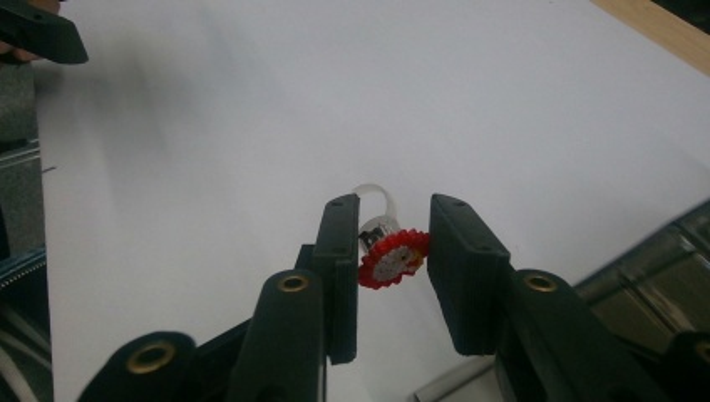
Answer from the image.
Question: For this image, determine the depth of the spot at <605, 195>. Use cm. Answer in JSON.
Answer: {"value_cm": 23.8}

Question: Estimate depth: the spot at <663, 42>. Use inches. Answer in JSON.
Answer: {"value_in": 12.8}

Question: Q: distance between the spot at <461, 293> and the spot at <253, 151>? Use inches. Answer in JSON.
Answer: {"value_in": 8.2}

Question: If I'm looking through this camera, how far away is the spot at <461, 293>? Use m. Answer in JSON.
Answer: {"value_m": 0.074}

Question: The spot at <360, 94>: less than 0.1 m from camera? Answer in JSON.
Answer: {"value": false}

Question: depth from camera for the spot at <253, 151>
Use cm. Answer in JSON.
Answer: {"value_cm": 25.4}

